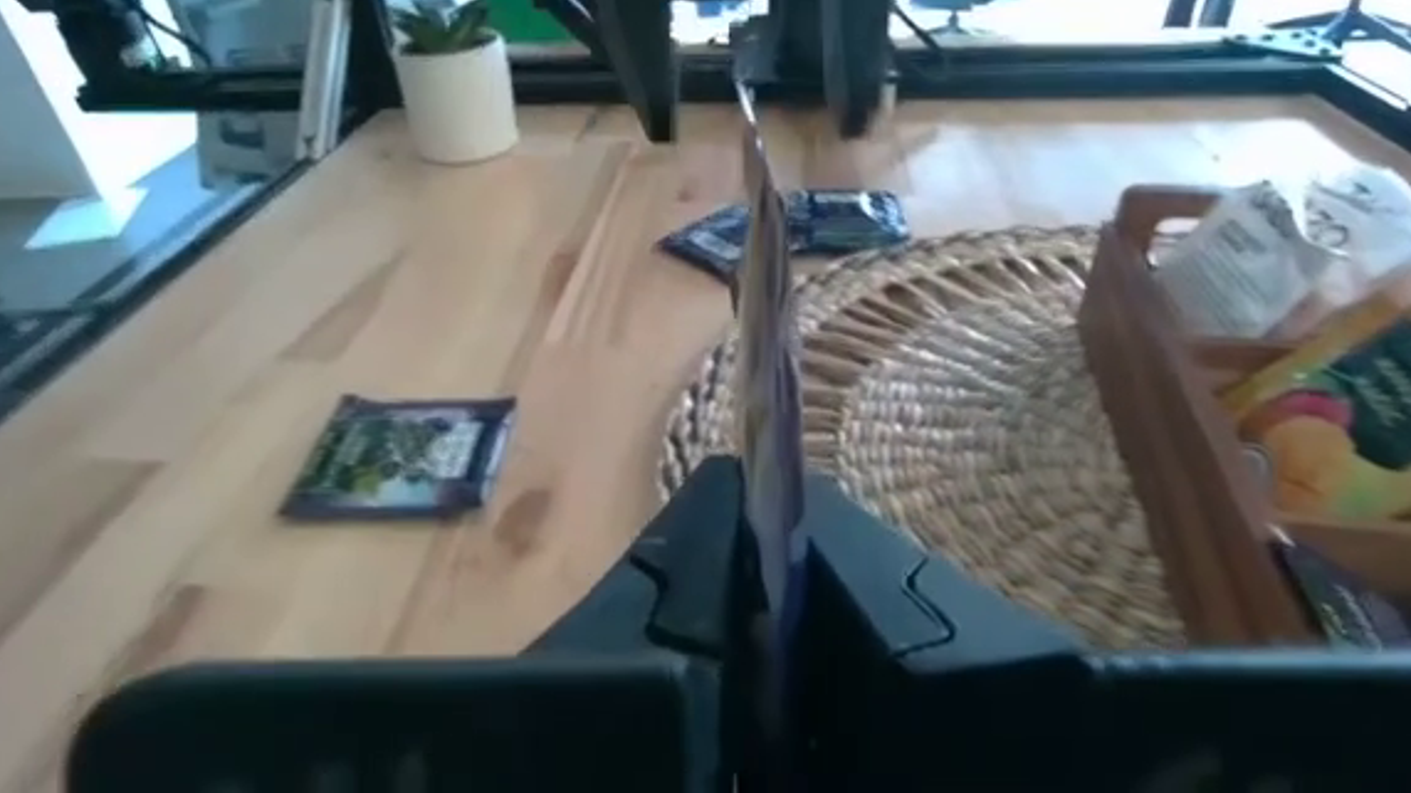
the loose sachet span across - 0.078 m
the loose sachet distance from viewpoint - 0.312 m
